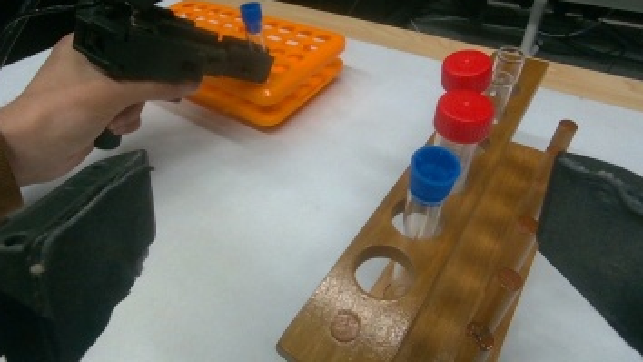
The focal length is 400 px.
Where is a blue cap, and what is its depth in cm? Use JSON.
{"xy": [435, 164], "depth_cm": 13.8}
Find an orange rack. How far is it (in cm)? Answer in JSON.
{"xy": [306, 48], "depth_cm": 38.2}
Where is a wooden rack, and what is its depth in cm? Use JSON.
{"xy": [355, 324], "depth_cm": 13.4}
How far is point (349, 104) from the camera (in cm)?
38.2
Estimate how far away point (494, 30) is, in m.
1.837
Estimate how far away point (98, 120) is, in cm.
26.6
